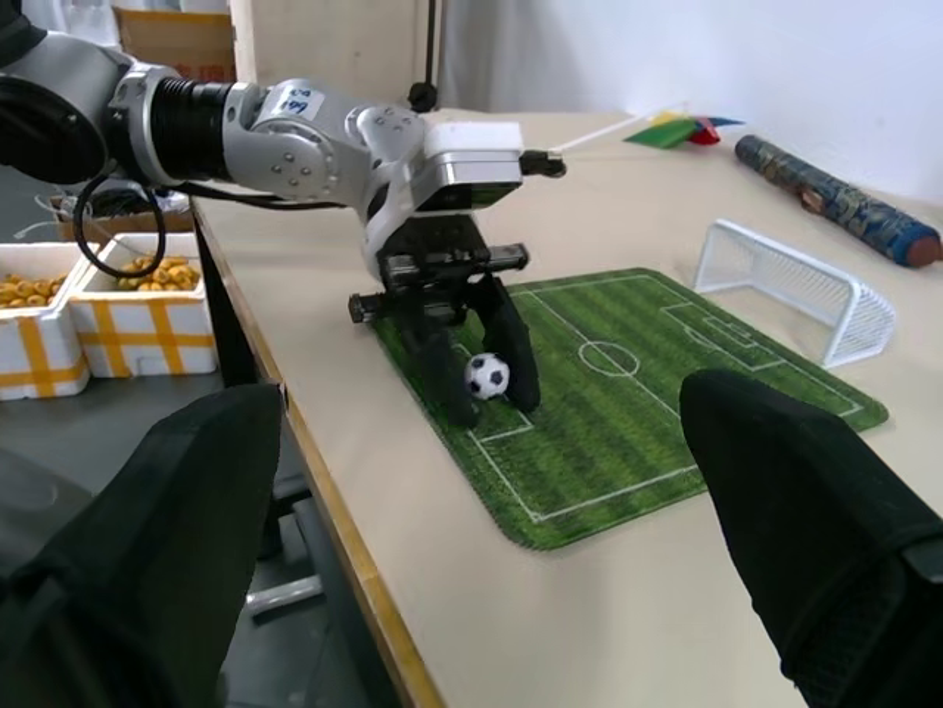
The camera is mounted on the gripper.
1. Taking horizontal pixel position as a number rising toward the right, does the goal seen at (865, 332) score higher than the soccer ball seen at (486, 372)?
Yes
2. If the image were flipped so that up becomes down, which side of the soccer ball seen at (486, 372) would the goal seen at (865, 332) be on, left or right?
Right
